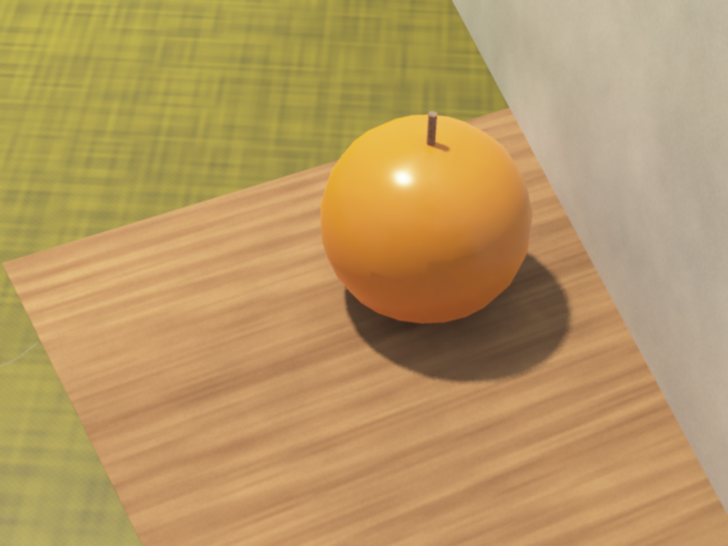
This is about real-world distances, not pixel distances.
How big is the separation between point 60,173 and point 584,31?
173 mm

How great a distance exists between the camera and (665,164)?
1.364 ft

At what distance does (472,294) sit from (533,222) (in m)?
0.068

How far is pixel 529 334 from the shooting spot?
0.460 m

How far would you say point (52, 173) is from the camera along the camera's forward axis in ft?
1.666

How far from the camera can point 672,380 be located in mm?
436

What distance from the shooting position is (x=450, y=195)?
0.425 metres

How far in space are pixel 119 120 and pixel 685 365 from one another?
0.691 feet

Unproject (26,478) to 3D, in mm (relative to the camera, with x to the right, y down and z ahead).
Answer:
(-89, 54, 418)

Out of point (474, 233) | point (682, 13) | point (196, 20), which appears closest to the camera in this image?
point (682, 13)

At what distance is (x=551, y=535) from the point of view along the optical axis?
0.408 metres

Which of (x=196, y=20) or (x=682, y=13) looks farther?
(x=196, y=20)

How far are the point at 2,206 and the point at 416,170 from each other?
0.144 meters

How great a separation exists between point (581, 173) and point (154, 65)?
0.528 ft

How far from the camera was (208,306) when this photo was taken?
0.465 metres

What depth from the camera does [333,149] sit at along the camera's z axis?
519mm

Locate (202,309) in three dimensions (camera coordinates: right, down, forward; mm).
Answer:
(-47, 11, 464)

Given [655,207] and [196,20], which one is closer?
[655,207]

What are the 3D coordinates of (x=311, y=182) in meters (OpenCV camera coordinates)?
(-0.017, -0.029, 0.507)

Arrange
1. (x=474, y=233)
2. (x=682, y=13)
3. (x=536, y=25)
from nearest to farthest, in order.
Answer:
(x=682, y=13) < (x=474, y=233) < (x=536, y=25)

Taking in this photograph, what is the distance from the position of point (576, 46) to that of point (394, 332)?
9.9 centimetres

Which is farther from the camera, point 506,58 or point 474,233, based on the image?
point 506,58

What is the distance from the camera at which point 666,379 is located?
440 millimetres
